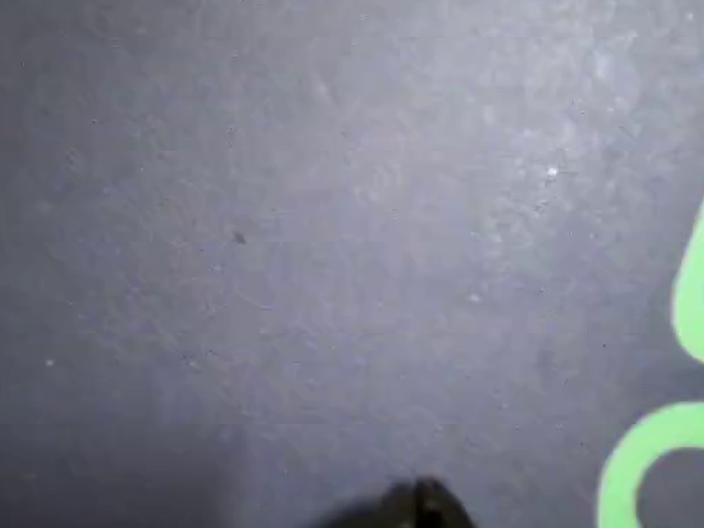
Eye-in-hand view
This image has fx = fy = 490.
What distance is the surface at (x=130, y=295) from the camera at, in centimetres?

around 8.3 cm

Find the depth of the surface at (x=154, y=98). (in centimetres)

around 8.6 cm

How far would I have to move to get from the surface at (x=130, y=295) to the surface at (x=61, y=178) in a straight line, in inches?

around 0.9 in

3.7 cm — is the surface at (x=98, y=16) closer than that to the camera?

nope

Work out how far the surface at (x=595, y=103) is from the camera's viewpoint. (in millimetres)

around 89 mm

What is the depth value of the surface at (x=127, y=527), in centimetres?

around 8.1 cm

